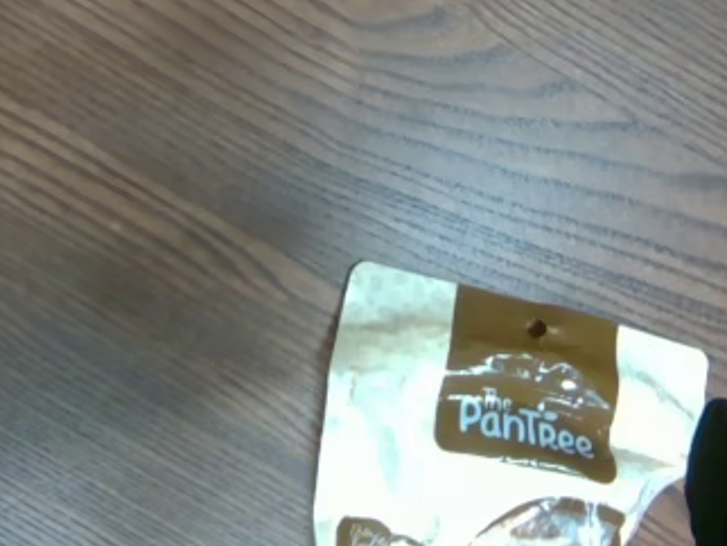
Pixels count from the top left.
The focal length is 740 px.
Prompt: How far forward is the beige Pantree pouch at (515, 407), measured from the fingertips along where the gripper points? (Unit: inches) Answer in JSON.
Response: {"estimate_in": 5.7}

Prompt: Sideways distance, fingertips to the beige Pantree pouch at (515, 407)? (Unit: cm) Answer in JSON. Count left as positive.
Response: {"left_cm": -8.8}

